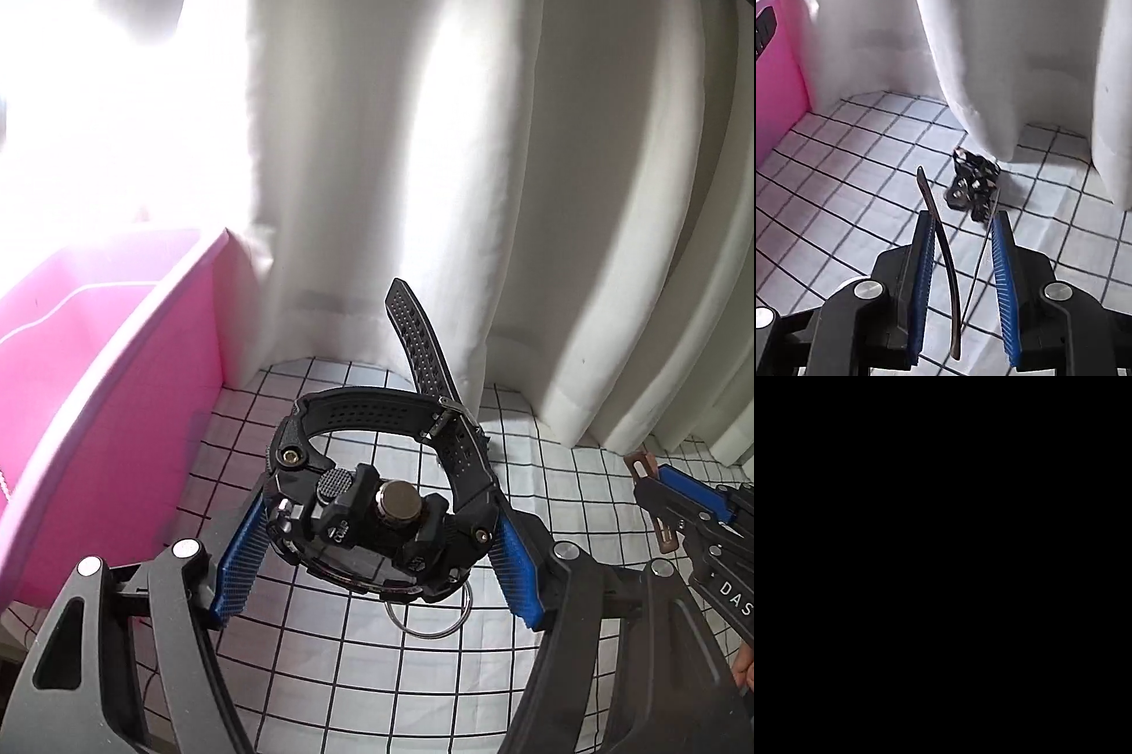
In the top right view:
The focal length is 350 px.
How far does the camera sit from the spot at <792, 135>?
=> 44.6cm
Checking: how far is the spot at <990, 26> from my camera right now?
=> 26.5cm
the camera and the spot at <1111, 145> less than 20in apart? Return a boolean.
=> True
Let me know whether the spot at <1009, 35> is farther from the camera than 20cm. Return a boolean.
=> True
